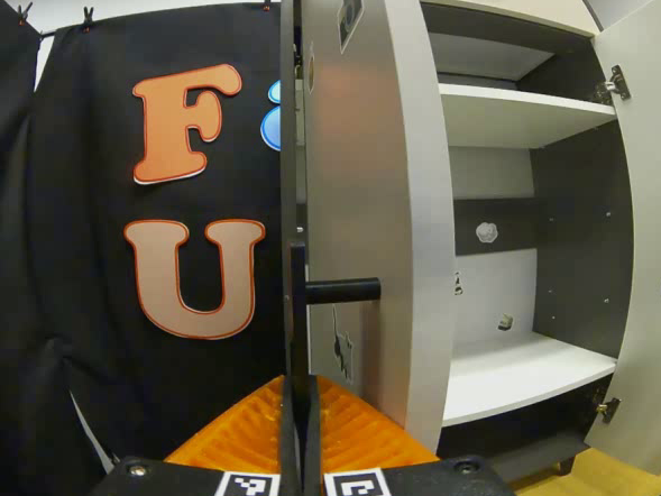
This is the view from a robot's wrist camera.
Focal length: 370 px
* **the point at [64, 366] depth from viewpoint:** 67.6 centimetres.
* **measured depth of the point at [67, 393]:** 68.1 centimetres.
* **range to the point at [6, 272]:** 57.6 centimetres.
